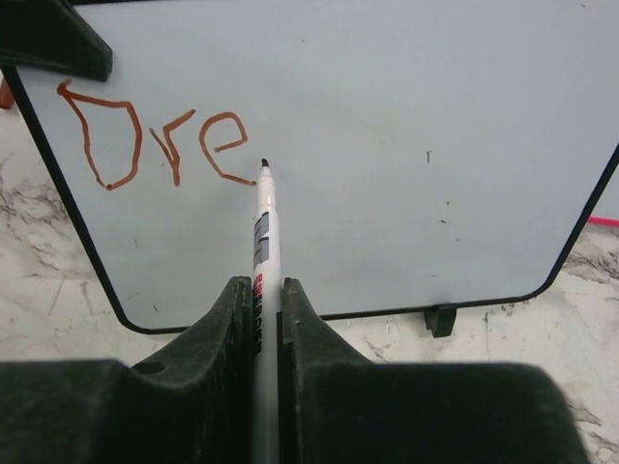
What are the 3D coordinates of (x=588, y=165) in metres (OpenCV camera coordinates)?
(0.156, -0.037, 0.243)

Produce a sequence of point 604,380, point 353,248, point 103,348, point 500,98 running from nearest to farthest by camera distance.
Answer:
point 500,98
point 353,248
point 103,348
point 604,380

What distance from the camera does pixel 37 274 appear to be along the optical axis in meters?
0.31

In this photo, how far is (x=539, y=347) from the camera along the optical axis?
1.086 feet

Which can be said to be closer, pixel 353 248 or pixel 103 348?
pixel 353 248

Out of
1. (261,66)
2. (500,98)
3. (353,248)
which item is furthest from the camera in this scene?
(353,248)

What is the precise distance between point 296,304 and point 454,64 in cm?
14.9

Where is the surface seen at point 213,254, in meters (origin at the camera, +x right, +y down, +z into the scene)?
(-0.058, 0.014, 0.249)

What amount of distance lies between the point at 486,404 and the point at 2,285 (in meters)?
0.37

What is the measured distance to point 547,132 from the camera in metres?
0.23

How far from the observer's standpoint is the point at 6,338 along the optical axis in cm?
29.5

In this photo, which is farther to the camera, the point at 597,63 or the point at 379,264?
the point at 379,264

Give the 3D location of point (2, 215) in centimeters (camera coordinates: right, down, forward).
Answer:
(-24.4, -1.3, 31.6)

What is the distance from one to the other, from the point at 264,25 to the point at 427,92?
0.08 meters

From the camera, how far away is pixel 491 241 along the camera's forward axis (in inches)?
10.61

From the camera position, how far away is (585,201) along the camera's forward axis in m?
0.26

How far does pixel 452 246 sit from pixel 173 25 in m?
0.20

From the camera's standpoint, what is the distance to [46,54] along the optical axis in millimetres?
163

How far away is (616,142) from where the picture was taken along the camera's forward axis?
0.24 metres

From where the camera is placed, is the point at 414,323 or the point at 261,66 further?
the point at 414,323

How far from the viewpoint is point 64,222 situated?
1.046 feet

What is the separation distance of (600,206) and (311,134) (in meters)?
0.26

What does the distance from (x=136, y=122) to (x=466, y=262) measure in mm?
215
